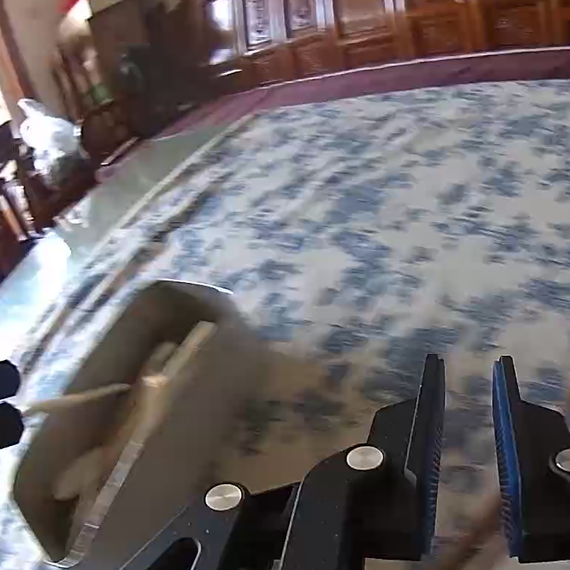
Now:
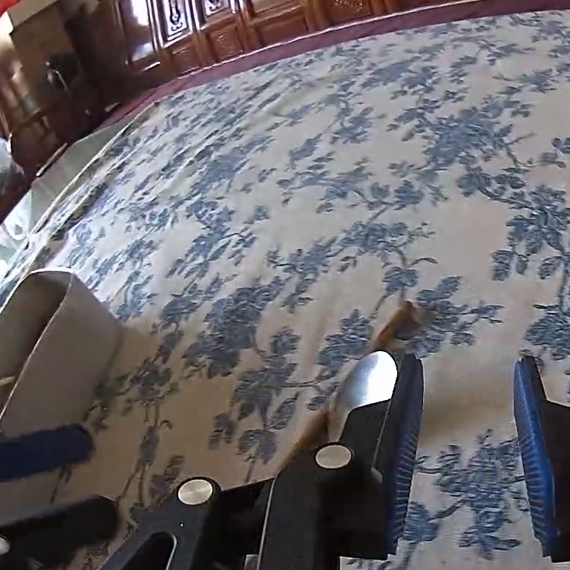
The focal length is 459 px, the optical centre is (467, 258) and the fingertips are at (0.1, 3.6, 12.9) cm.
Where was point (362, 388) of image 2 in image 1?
out of view
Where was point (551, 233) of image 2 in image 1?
out of view
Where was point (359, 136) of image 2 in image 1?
[510, 190]
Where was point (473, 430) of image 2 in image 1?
out of view
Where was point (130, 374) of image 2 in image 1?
[287, 400]
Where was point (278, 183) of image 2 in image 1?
[434, 226]
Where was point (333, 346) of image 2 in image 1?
[529, 392]
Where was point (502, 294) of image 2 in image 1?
out of view
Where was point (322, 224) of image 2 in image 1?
[494, 275]
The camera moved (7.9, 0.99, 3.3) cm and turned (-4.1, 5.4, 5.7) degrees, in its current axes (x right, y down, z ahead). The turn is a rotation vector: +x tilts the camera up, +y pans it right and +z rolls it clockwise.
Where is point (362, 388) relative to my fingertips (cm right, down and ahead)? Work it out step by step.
Same point in image 1: out of view, so can't triangulate
Depth ≈ 17.8 cm
Right of the camera ≈ -4.3 cm
Down from the camera ≈ 5.3 cm
From the fingertips = (right, down, depth) − fingertips = (-4.3, 5.3, 17.8) − (0.1, 3.6, 12.9) = (-4.4, 1.7, 4.9) cm
Would the fingertips close on that exact spot? no
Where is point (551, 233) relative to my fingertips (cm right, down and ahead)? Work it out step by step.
Same point in image 1: out of view, so can't triangulate
Depth ≈ 22.6 cm
Right of the camera = (x − centre x) × depth ÷ focal length = (551 − 467) × 22.6 ÷ 459 = 4.1 cm
Down from the camera = (y − centre y) × depth ÷ focal length = (233 − 258) × 22.6 ÷ 459 = -1.2 cm
From the fingertips = (right, down, depth) − fingertips = (4.1, -1.2, 22.6) − (0.1, 3.6, 12.9) = (4.0, -4.8, 9.7) cm
Would the fingertips close on that exact spot? no
